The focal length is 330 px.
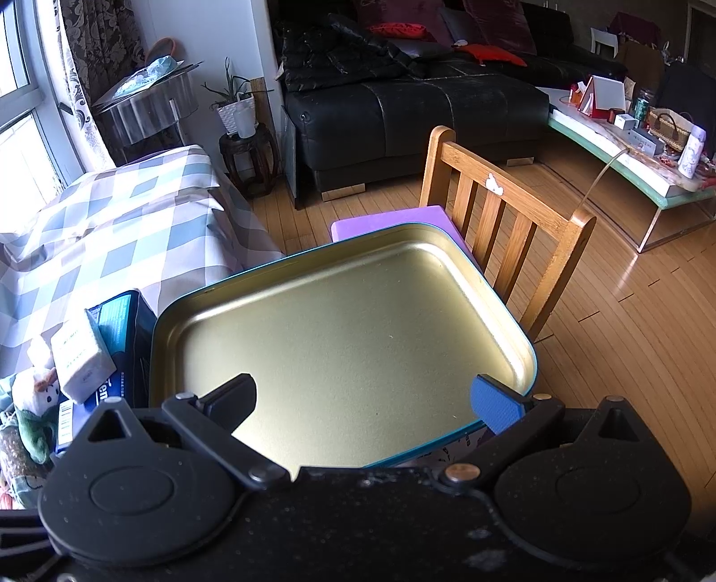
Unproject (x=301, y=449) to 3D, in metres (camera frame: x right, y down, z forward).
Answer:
(-0.048, 0.112, 0.223)

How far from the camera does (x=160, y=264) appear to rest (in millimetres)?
373

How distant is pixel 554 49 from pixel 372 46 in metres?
1.947

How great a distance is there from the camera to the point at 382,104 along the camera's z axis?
35.09 inches

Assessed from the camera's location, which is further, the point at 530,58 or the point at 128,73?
the point at 530,58

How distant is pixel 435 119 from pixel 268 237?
0.704m

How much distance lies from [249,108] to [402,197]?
0.610m

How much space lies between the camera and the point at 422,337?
27.9cm

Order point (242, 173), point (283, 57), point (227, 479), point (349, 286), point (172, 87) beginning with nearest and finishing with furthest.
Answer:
1. point (227, 479)
2. point (349, 286)
3. point (172, 87)
4. point (283, 57)
5. point (242, 173)

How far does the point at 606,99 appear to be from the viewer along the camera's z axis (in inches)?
33.24

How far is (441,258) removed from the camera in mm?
328

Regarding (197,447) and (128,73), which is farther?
(128,73)

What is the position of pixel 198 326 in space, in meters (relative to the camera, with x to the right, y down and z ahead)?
(-0.167, 0.030, 0.301)

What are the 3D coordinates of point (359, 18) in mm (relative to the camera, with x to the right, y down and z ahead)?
(-50, -1639, 1462)

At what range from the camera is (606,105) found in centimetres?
85.7

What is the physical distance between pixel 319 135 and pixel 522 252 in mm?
763

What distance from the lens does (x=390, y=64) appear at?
1.033 m

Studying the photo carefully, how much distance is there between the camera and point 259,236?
0.592 m

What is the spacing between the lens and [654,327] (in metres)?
0.688

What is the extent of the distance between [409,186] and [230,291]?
0.962m

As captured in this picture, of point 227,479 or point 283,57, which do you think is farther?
point 283,57

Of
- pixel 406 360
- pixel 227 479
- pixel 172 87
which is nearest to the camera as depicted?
pixel 227 479

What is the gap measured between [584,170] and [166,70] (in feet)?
5.439
